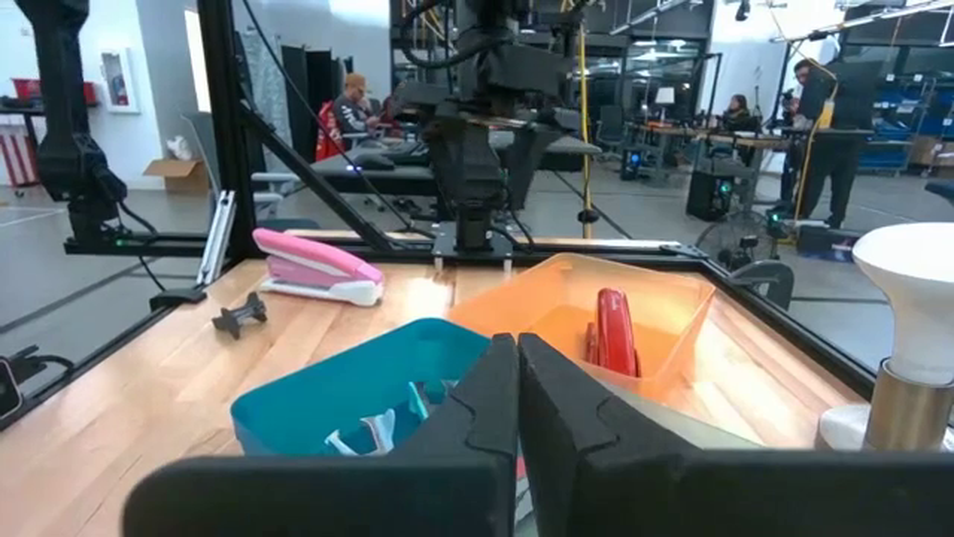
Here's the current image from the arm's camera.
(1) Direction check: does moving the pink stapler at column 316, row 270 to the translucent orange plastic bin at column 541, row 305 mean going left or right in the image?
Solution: Right
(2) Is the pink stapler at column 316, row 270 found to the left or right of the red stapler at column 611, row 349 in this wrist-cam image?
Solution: Left
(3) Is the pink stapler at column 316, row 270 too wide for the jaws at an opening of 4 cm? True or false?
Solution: True
